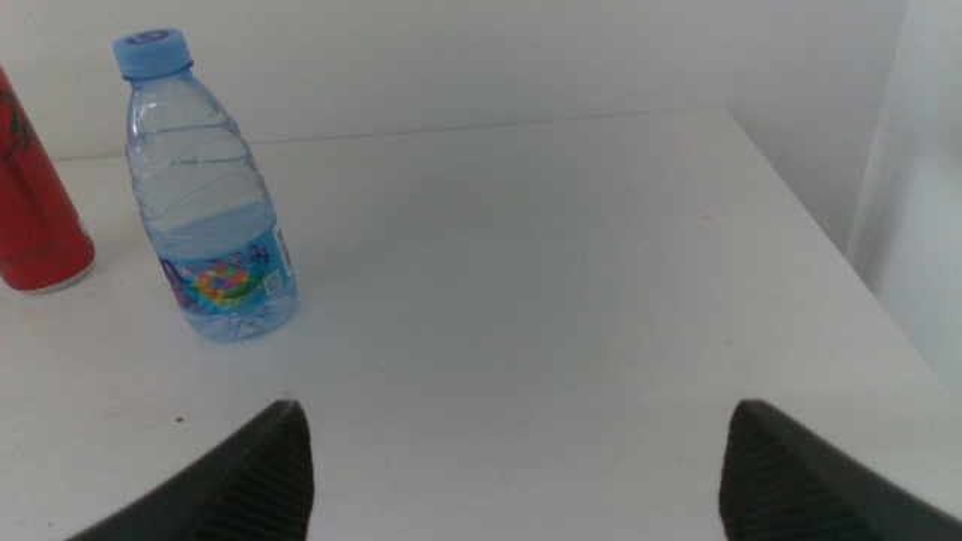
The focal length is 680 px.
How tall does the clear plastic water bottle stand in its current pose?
It stands 16.1 centimeters high.
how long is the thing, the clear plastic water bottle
I'd guess 16.1 centimeters.
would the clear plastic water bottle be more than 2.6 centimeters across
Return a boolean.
true
